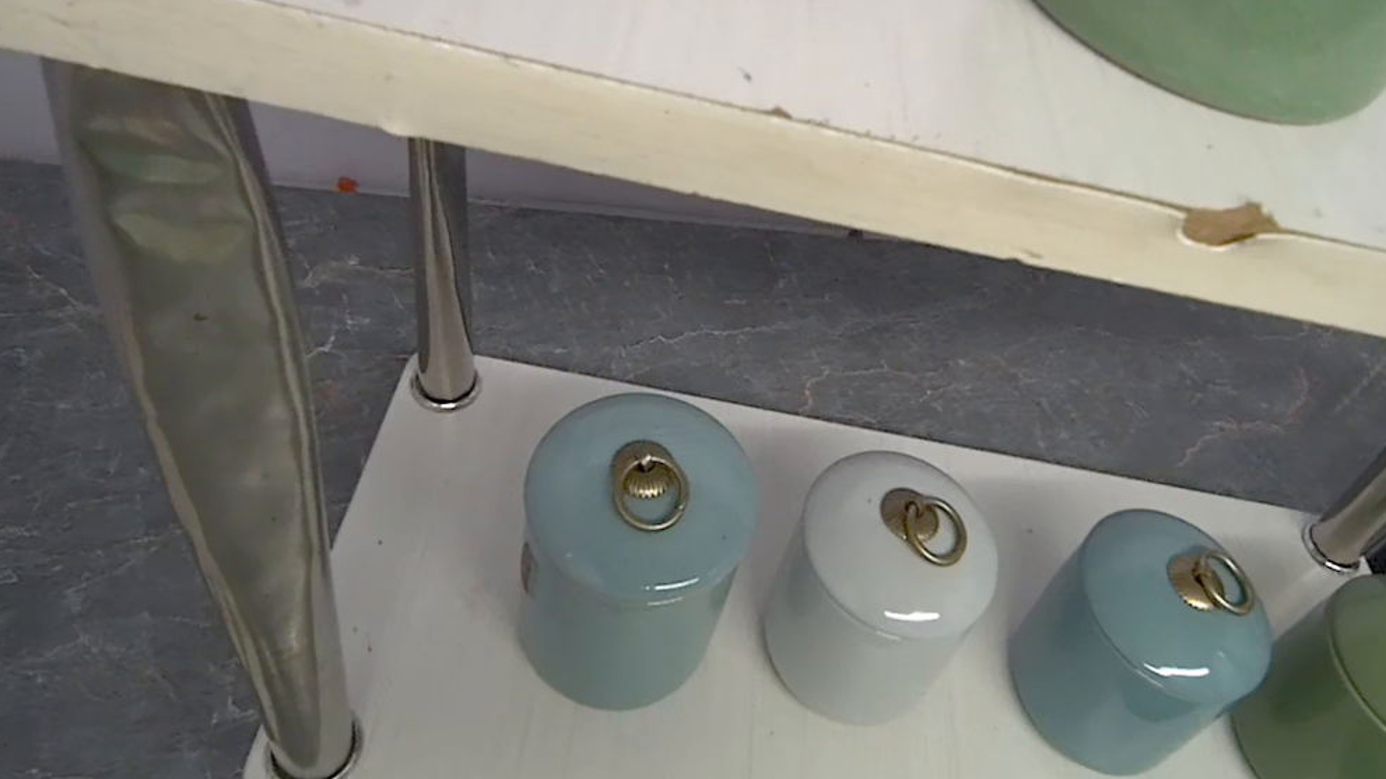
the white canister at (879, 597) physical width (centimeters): 7
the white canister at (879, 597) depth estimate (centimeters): 33
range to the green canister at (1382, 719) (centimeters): 35
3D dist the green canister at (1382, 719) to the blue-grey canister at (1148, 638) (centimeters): 9
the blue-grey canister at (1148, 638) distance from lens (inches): 13
